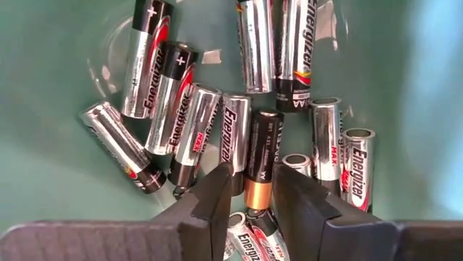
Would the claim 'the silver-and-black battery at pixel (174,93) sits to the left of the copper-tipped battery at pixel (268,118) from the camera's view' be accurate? yes
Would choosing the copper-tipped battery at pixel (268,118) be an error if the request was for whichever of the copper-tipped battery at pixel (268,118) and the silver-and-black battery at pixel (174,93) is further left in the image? yes
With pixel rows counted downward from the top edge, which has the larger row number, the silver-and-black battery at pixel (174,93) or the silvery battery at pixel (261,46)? the silver-and-black battery
